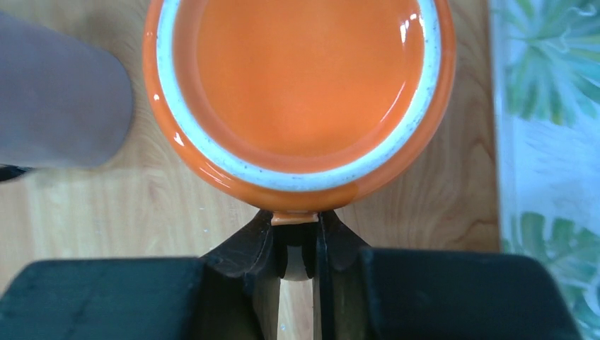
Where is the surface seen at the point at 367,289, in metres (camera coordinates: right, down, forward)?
(0.008, 0.014, 0.034)

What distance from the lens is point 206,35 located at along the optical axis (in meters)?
0.103

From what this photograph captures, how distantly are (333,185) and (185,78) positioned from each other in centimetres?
5.9

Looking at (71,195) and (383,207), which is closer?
(383,207)

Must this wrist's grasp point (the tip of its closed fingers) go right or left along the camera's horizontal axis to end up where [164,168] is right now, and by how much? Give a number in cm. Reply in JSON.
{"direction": "left", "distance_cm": 8.5}

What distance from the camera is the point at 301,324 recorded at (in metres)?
0.179

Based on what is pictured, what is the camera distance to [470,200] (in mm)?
154

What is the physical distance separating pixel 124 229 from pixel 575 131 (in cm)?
26.9

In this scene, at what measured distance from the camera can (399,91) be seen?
102mm

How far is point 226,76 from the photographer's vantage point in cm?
10.5

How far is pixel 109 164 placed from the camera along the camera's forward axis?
220 mm

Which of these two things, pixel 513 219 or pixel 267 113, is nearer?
pixel 267 113

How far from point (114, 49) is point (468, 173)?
24.7cm

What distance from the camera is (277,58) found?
10.7 centimetres

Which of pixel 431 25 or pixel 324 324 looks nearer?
pixel 324 324

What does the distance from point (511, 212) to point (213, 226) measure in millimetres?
166

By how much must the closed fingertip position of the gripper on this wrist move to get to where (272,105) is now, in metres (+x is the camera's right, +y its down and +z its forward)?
(-0.003, -0.040, -0.043)

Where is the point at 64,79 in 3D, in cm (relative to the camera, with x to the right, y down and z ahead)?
(-13.2, -5.0, 17.1)

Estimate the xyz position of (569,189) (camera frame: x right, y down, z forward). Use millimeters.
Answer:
(125, 10, 138)

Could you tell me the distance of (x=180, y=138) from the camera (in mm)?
96

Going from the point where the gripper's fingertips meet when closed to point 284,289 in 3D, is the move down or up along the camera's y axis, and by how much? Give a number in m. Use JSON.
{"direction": "down", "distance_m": 0.055}

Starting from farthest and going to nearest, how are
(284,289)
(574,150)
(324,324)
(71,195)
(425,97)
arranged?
(71,195), (284,289), (574,150), (425,97), (324,324)

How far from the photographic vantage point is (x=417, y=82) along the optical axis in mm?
97

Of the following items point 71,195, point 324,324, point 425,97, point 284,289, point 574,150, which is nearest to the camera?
point 324,324

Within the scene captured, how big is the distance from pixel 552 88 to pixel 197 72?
0.515 ft

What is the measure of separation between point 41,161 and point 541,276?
9.39 inches

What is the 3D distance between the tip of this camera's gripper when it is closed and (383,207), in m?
0.057
